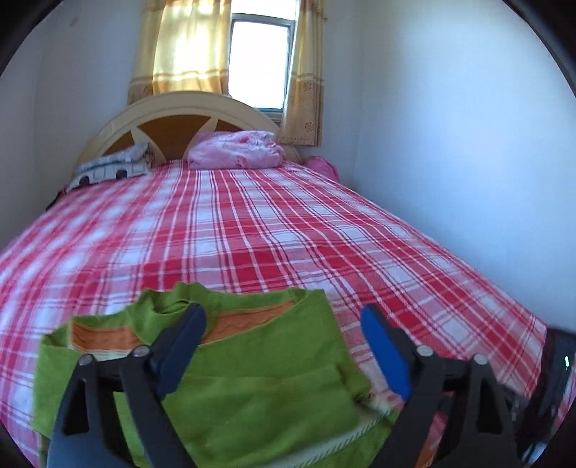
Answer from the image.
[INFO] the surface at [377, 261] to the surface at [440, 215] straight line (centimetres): 112.2
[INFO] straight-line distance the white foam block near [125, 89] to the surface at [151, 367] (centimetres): Not visible.
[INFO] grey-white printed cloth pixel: [108, 167]
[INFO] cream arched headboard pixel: [180, 108]
